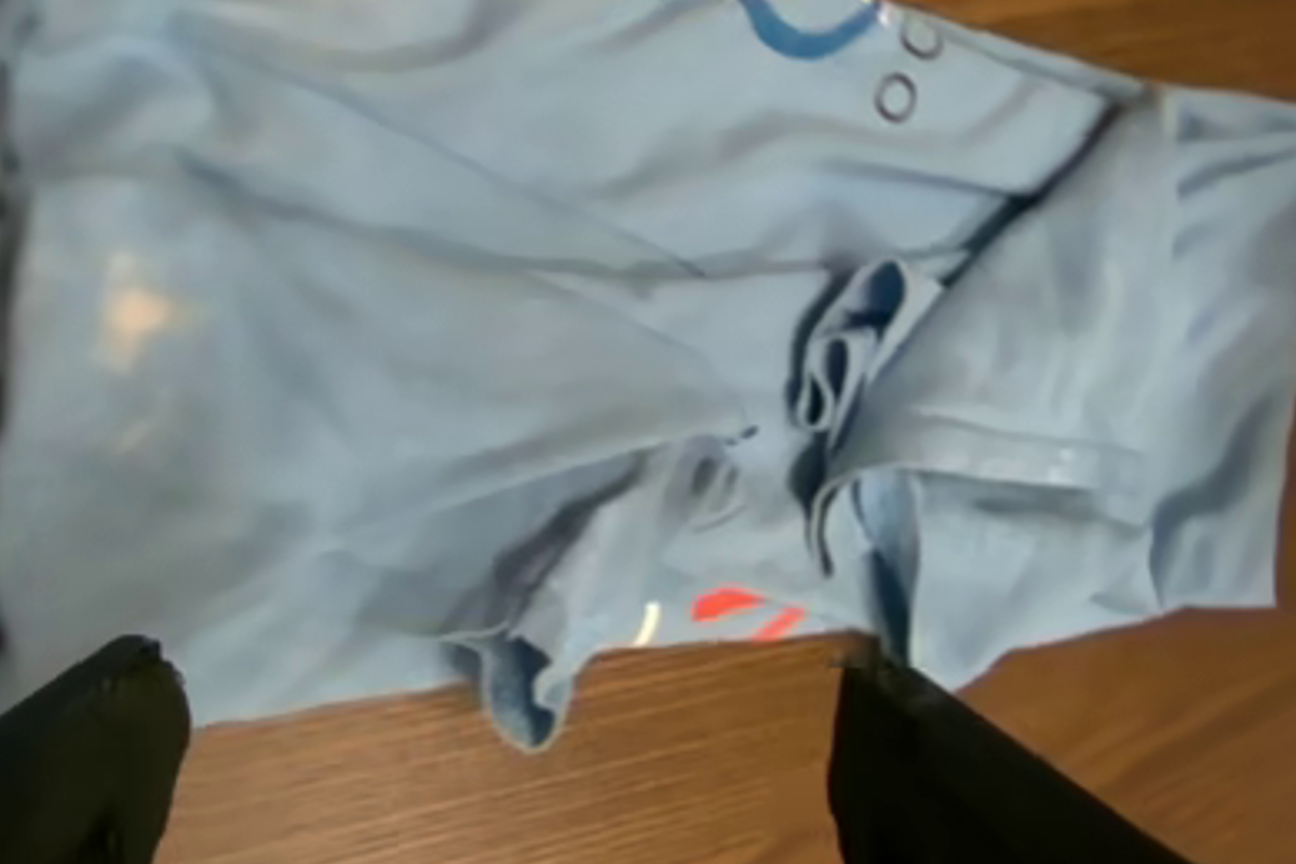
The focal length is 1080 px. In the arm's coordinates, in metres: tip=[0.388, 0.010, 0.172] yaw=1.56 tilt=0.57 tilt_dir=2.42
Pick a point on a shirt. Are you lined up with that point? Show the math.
Shirt: at (377, 277)
Where the gripper would land: (219, 422)
Gap right in the image ≈ 0.039 m
Gap up in the image ≈ 0.035 m
Image right, in the arm's axes = (cos(yaw), sin(yaw)) = (cos(1.56), sin(1.56)) = (0.011, 1.000)
Image up, in the arm's axes = (-sin(yaw), cos(yaw)) = (-1.000, 0.011)
Move = gap right · image right + gap up · image up = 0.039 · (0.011, 1.000) + 0.035 · (-1.000, 0.011) = (-0.035, 0.039) m
Goal = tip + move = (0.388, 0.010) + (-0.035, 0.039) = (0.353, 0.049) m
Length of the move = √((-0.035)² + 0.039²) = 0.052 m
Lined up (within 0.02 m)? 0.052 ≥ 0.02, so no
